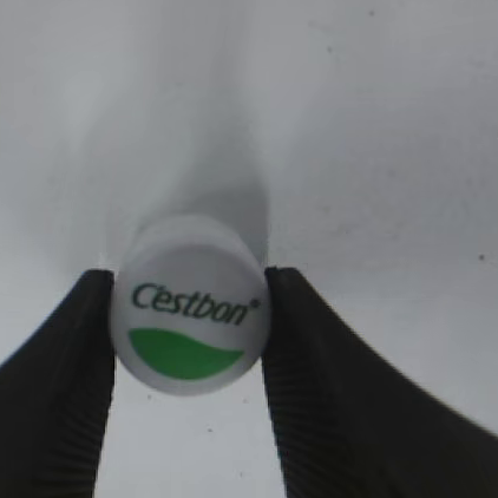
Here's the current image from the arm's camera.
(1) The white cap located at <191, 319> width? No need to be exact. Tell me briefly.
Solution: About 1 in across.
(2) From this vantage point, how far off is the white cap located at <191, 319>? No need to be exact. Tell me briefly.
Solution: Around 4 in.
